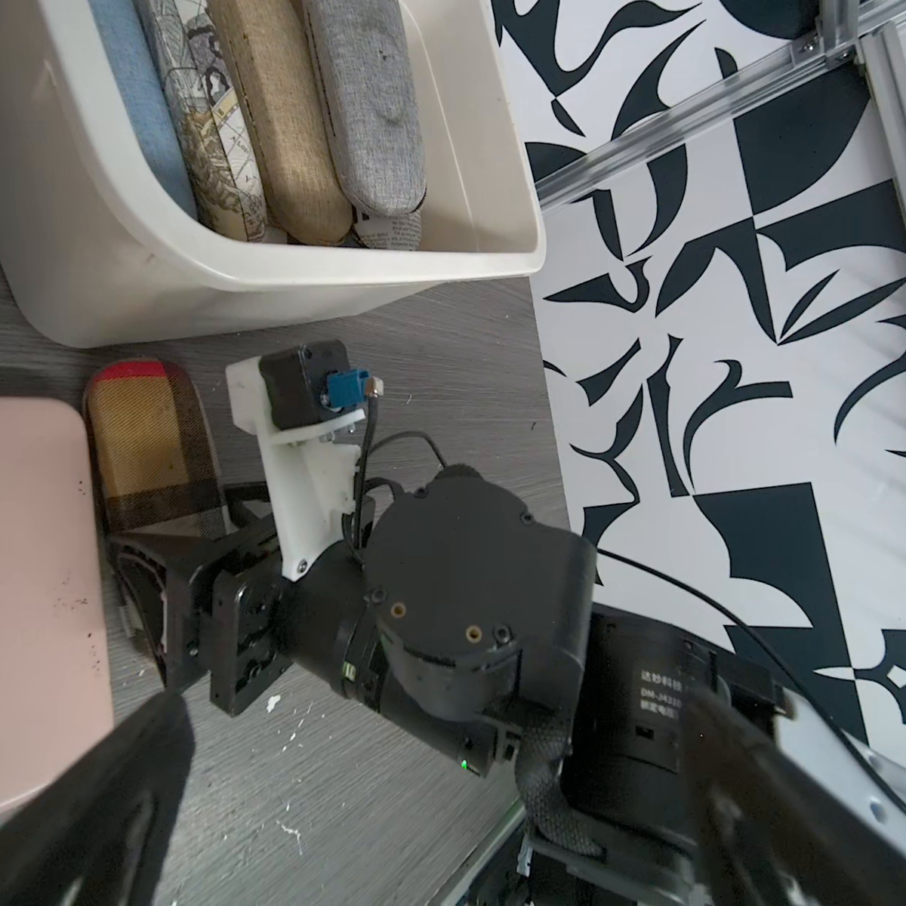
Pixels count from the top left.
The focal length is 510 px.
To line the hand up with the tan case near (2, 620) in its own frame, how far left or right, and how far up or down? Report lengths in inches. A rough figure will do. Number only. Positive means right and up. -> -7, -3
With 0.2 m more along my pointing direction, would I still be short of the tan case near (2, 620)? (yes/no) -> No
